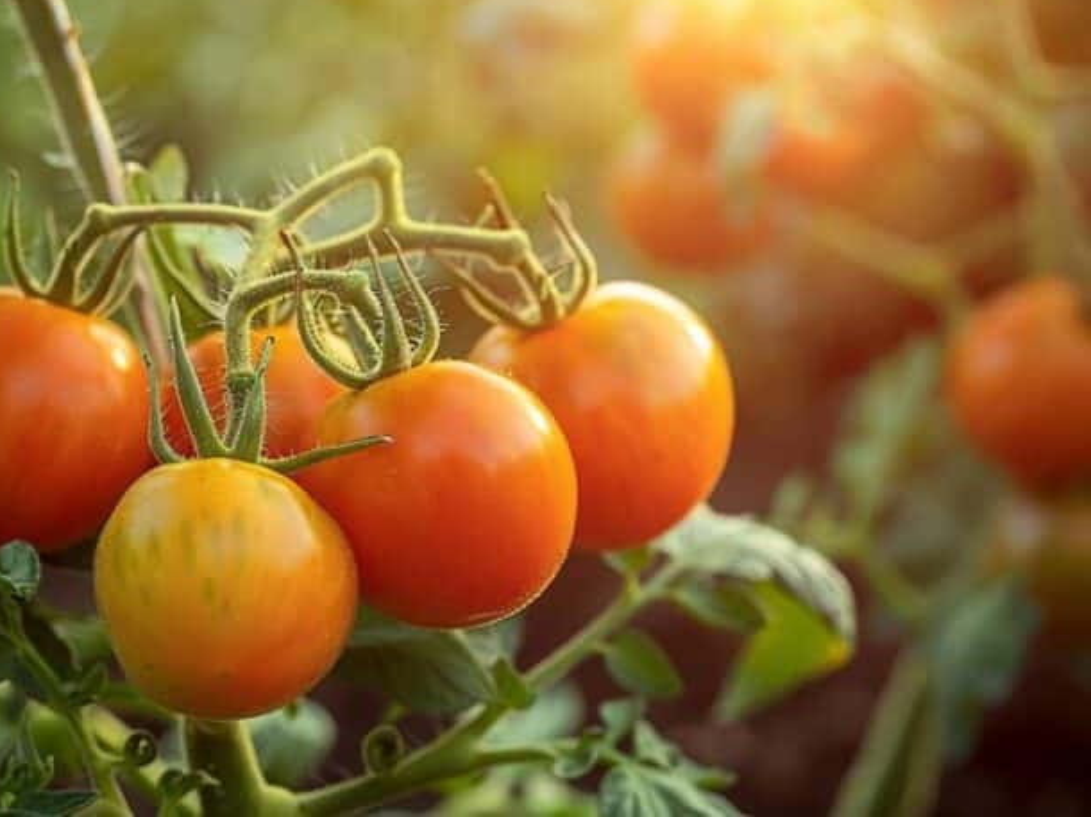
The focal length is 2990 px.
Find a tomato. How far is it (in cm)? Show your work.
Location: (448, 494)
Endpoints: (380, 383), (519, 608)
Apparent span = √((519 - 380)² + (608 - 383)²) = 264 px
True span ≈ 4.9 cm
Distance = focal length × true span / apparent span = 2990 × 4.9 / 264 = 55.5 cm
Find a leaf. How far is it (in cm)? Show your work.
Location: (761, 562)
Endpoints: (675, 526), (852, 601)
Apparent span = √((852 - 675)² + (601 - 526)²) = 192 px
True span ≈ 4.4 cm
Distance = focal length × true span / apparent span = 2990 × 4.4 / 192 = 68.5 cm
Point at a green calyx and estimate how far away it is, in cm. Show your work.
Location: (238, 413)
Endpoints: (147, 372), (385, 442)
Apparent span = √((385 - 147)² + (442 - 372)²) = 248 px
True span ≈ 4.5 cm
Distance = focal length × true span / apparent span = 2990 × 4.5 / 248 = 54.3 cm
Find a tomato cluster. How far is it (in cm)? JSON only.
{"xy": [340, 522], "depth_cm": 55.1}
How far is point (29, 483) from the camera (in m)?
0.575
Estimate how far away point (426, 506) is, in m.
0.547
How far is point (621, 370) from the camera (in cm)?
59.4
